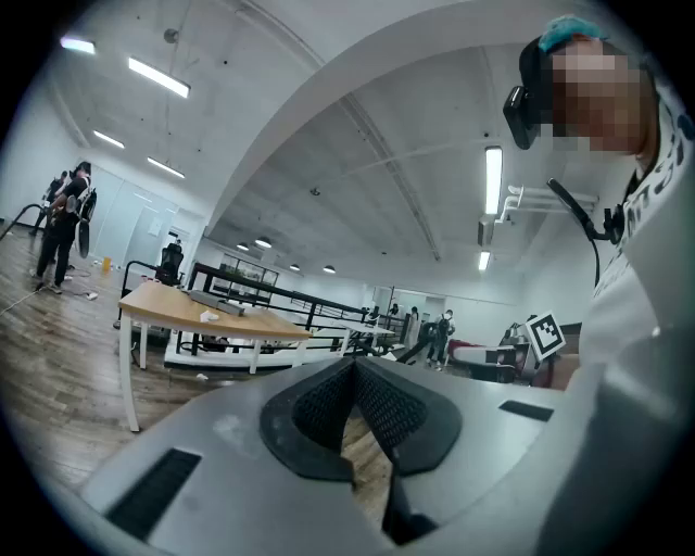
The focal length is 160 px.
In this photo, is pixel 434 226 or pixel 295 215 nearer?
pixel 434 226

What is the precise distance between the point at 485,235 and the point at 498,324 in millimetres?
3481

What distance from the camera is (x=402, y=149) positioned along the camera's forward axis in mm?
2083

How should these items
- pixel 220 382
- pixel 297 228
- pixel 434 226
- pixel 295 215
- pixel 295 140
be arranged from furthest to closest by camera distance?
pixel 297 228 > pixel 295 215 > pixel 434 226 > pixel 295 140 > pixel 220 382

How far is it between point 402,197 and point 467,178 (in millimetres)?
1285

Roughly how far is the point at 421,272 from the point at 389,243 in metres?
1.614

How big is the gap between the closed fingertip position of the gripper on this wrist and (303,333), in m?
1.211

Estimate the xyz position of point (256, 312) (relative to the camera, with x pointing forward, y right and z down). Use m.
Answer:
(1.346, -0.849, 0.319)

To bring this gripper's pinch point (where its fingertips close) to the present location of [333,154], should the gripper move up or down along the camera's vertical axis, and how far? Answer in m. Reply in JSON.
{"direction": "up", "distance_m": 2.419}

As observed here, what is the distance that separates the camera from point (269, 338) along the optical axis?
3.211ft

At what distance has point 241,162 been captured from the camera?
137.8cm

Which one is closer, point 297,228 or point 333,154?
point 333,154

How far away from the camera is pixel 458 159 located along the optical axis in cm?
191.1

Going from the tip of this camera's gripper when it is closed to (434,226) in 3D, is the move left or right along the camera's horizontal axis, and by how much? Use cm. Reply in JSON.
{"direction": "right", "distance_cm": 213.8}

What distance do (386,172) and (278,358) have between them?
362.2 centimetres

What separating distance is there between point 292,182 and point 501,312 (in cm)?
722.7

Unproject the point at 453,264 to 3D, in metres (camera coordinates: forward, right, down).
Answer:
(5.266, 3.632, -0.448)

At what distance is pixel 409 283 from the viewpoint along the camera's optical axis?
5.939 meters

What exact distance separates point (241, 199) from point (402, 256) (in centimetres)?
647.2

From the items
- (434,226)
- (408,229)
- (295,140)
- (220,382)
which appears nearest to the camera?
(220,382)

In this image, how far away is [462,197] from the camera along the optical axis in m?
2.604

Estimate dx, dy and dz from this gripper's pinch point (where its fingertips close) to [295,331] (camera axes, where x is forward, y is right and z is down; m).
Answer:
(1.066, -0.425, 0.363)

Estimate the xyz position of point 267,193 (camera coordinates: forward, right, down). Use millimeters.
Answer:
(4507, -2612, -2618)

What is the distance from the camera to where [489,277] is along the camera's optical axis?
177.43 inches

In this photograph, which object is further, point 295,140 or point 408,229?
point 408,229

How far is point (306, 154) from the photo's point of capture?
283.8cm

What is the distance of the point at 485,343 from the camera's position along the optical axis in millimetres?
4069
